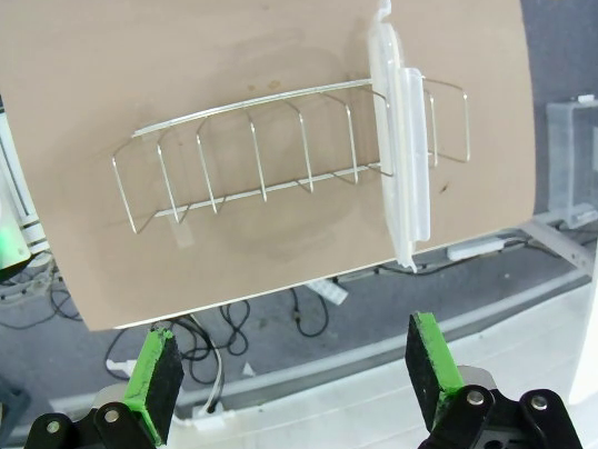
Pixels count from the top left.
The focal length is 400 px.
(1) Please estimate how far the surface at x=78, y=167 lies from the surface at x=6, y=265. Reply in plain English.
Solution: Estimated: 33.1 centimetres.
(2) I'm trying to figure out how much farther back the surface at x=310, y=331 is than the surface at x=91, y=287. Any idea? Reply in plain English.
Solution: Looks like 124.8 centimetres.
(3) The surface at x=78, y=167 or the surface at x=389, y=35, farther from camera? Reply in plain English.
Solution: I'd go with the surface at x=78, y=167.
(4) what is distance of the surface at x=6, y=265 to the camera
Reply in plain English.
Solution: Estimated at 55.4 centimetres.
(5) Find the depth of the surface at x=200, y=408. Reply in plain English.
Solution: I'd estimate 173.2 centimetres.
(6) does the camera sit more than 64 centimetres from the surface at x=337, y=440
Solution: yes
